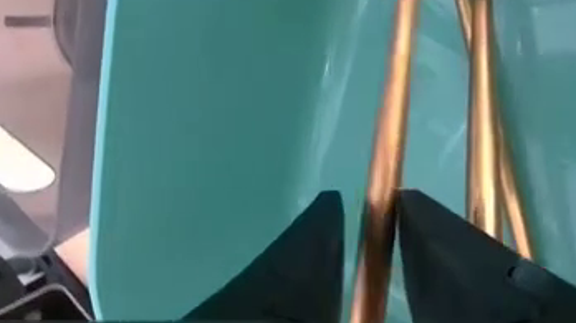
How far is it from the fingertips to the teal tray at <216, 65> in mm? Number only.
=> 66
